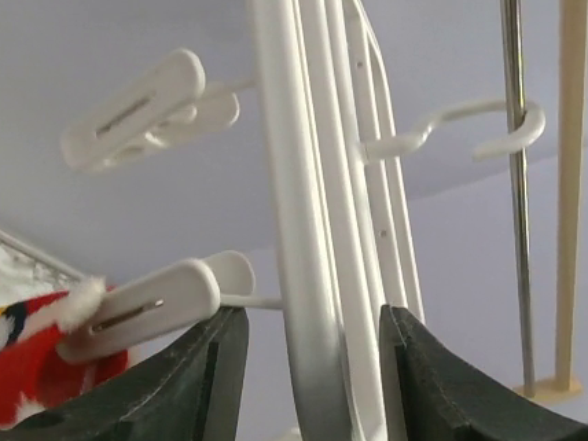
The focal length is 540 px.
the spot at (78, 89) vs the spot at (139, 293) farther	the spot at (78, 89)
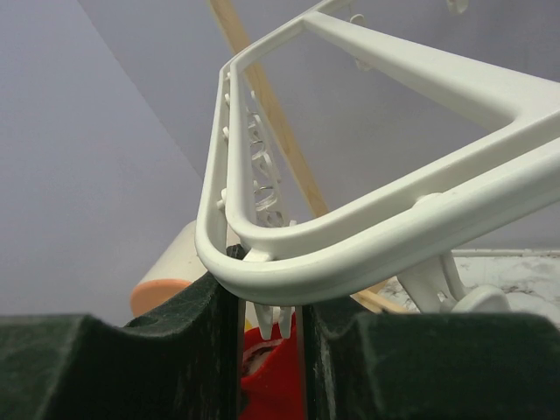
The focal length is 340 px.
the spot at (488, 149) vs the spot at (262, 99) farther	the spot at (262, 99)
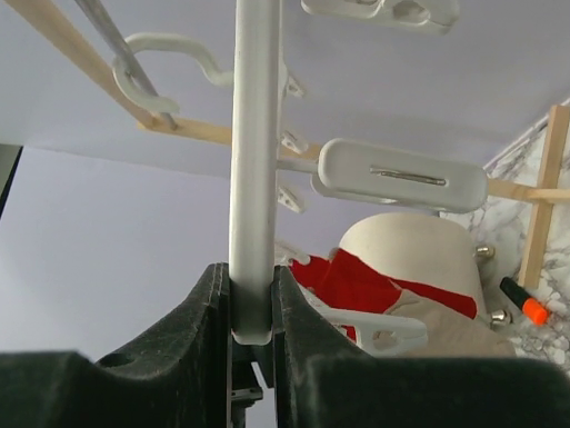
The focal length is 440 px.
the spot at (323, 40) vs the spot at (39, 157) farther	the spot at (39, 157)
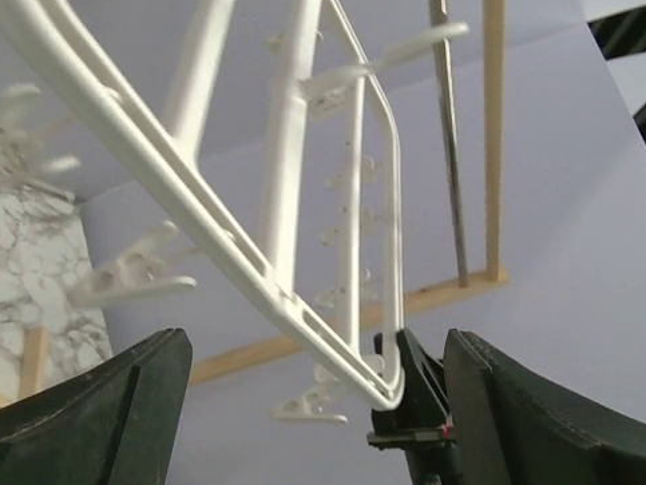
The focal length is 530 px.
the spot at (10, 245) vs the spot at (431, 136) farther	the spot at (431, 136)
